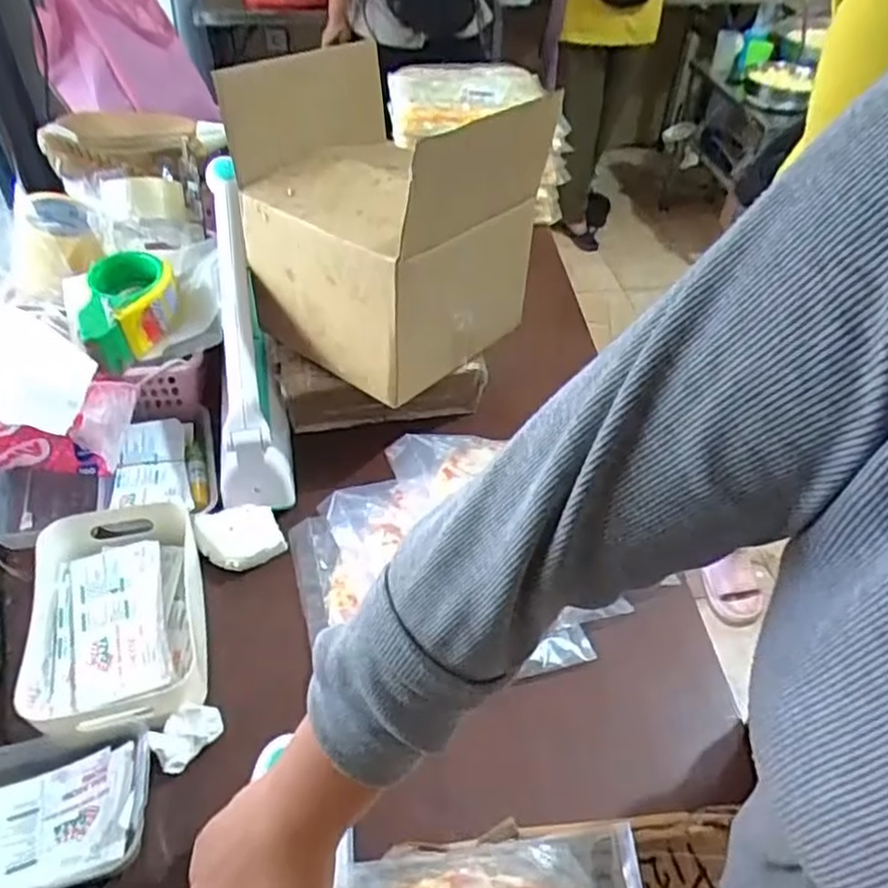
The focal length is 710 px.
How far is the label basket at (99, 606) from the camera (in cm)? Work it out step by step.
Edge pixels: (110, 510), (110, 730)
Actual size ~ 19.9 cm
Size in the image = 730 - 510 = 220 px
Distance from the camera = focal length * actual size / size in the image = 710 * 19.9 / 220 = 64.2 cm
